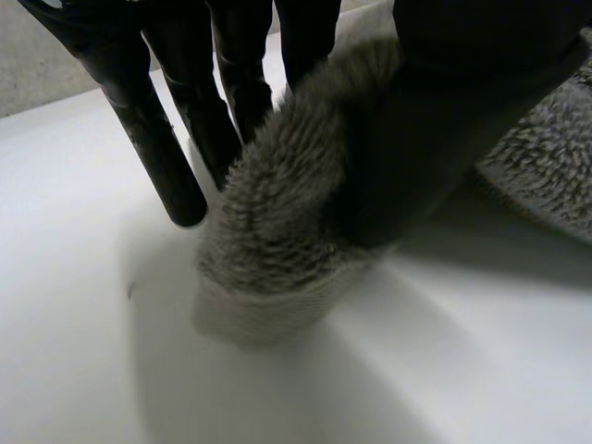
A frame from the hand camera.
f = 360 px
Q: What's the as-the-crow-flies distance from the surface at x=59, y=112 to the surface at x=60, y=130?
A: Around 6.9 cm
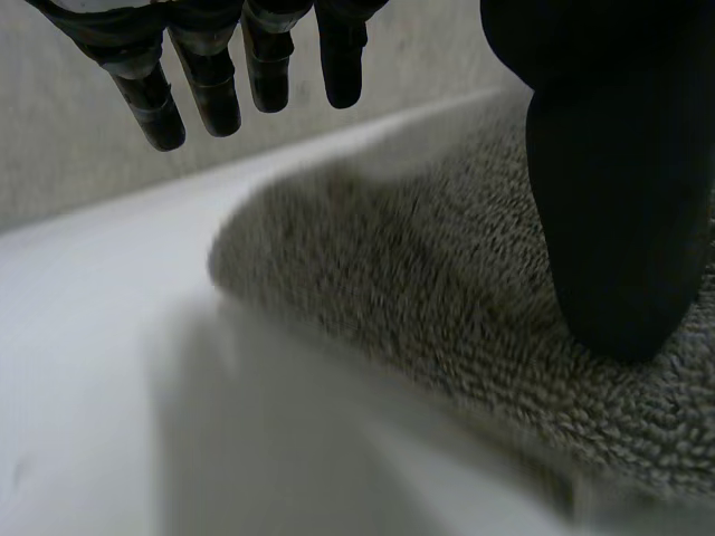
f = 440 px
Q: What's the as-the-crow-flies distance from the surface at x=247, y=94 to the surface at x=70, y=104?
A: Around 22.4 cm
